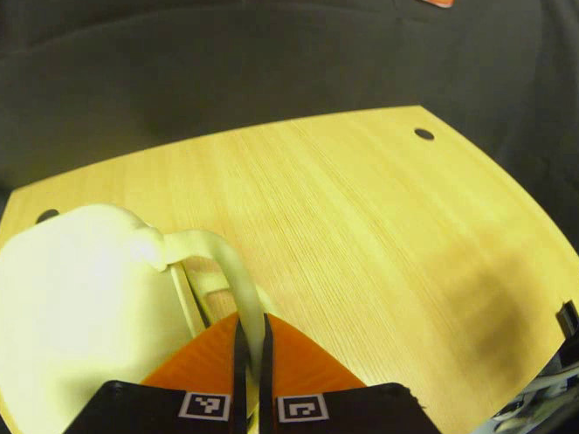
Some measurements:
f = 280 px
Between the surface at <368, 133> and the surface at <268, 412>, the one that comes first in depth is the surface at <268, 412>.
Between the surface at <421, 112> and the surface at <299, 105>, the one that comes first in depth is the surface at <299, 105>.
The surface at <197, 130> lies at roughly forty-seven centimetres from the camera.
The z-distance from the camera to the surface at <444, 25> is forty centimetres.
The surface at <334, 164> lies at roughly forty-six centimetres from the camera.
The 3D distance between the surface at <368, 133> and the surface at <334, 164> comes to fifteen centimetres.
